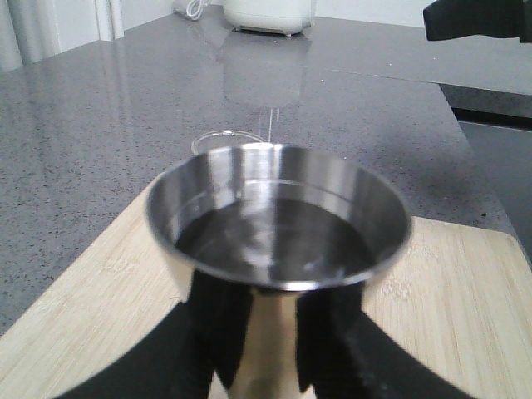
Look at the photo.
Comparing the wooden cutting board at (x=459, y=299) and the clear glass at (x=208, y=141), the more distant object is the clear glass.
